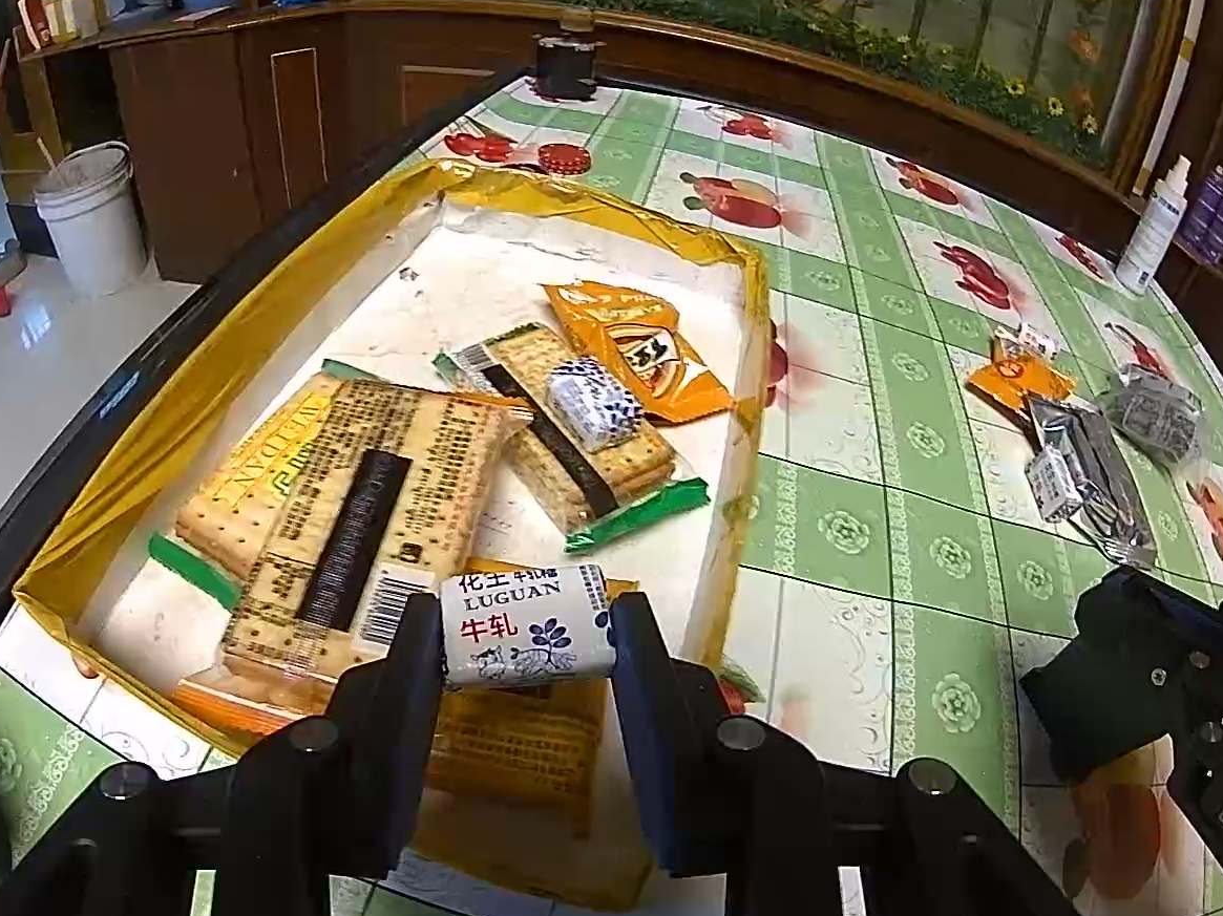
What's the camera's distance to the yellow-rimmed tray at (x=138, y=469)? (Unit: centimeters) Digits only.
18.4
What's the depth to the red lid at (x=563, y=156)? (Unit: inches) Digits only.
17.0
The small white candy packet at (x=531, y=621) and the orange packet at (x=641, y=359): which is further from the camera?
orange packet
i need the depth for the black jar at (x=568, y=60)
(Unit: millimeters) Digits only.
536
